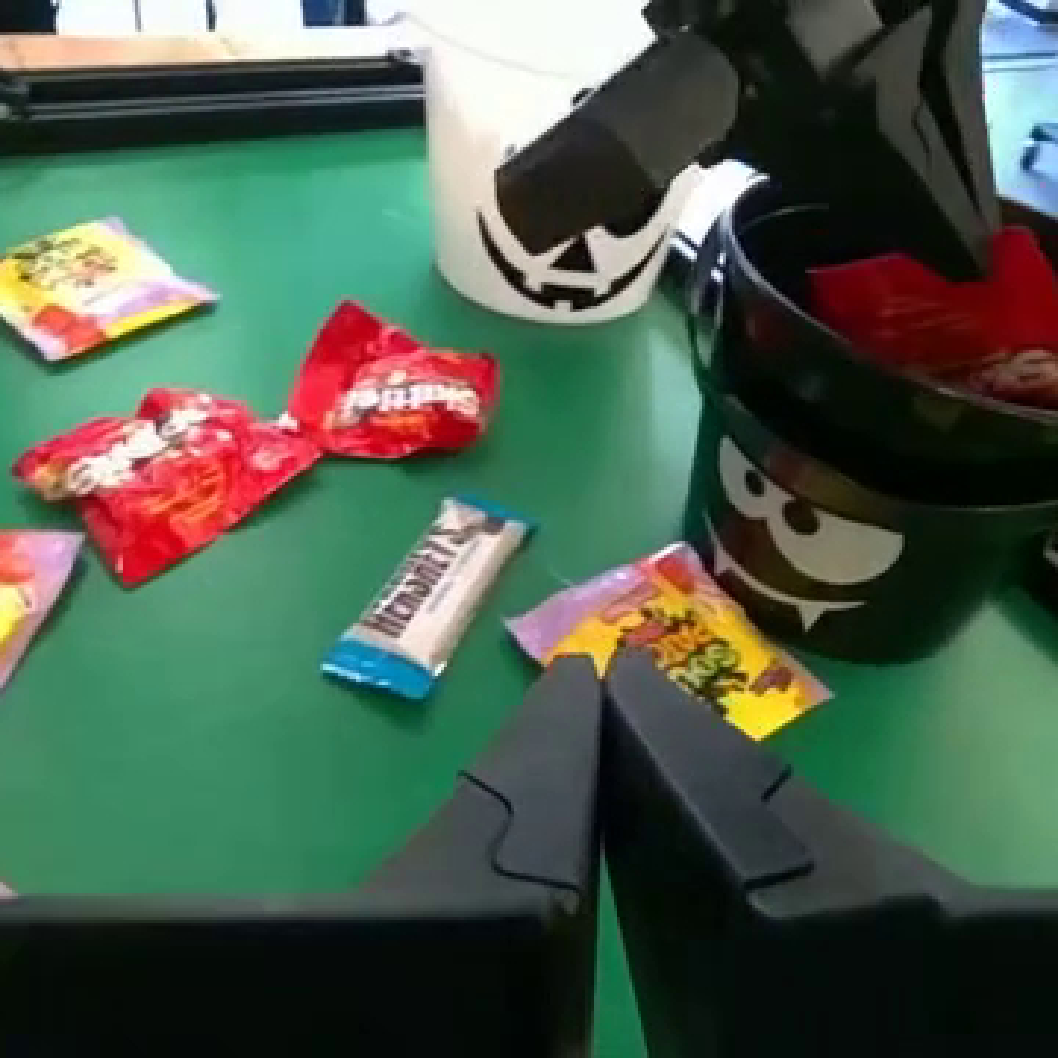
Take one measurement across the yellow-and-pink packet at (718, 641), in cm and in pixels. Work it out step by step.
Real size ≈ 8.4 cm
Edges: (561, 587), (812, 673)
Size in the image = √((812 - 561)² + (673 - 587)²) = 265 px
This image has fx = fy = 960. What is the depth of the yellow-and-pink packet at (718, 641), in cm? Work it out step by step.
Distance = focal length · real size / size in the image = 960 · 8.4 / 265 = 30.4 cm
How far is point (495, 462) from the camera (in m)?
0.371
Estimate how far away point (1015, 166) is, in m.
3.268
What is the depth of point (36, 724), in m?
0.260
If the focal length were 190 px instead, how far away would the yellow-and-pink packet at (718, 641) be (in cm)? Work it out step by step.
Distance = focal length · real size / size in the image = 190 · 8.4 / 265 = 6.0 cm
